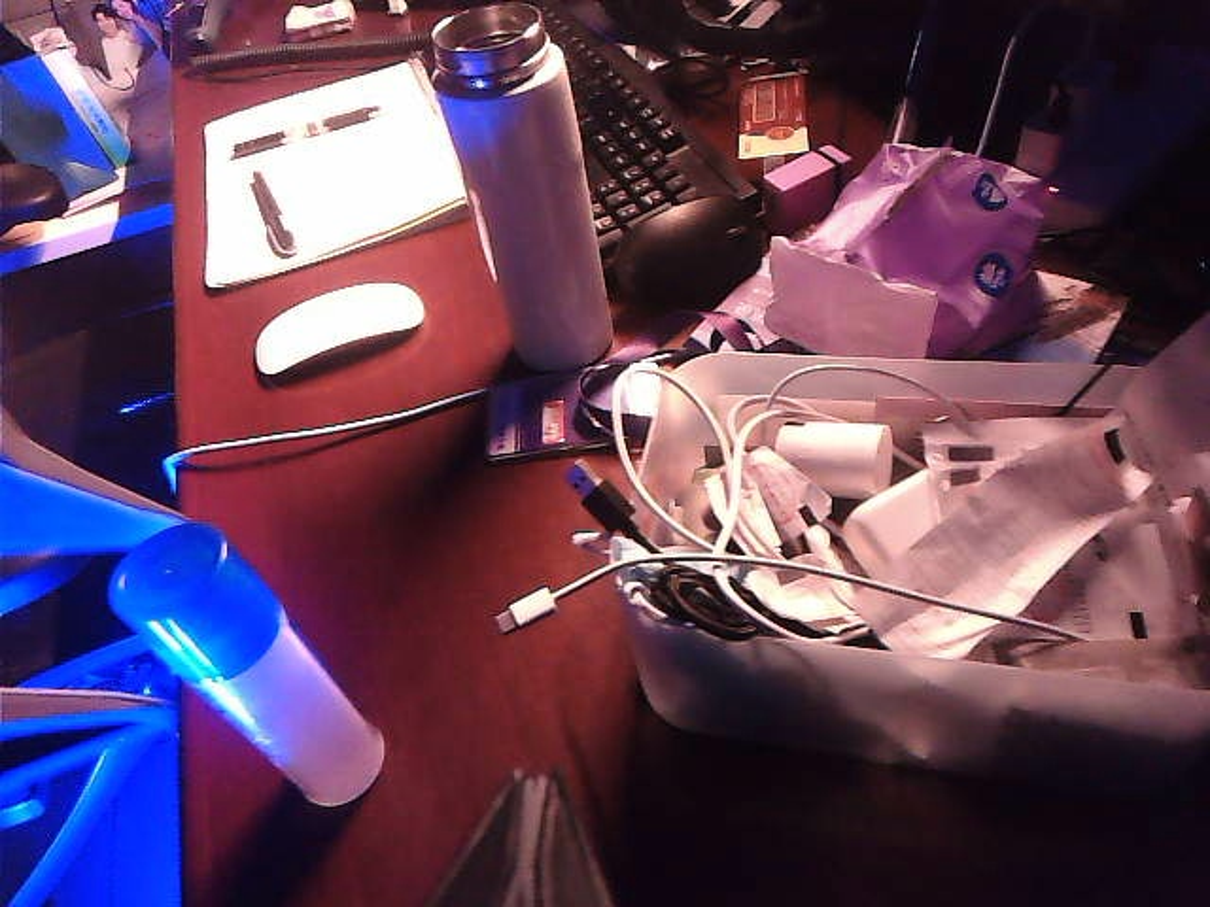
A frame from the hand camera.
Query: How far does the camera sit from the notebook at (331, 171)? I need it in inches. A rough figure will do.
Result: Its depth is about 29 in.
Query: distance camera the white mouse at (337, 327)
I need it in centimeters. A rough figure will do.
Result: I'd estimate 58 cm.
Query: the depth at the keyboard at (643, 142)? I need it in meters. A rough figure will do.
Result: Maybe 0.64 m.
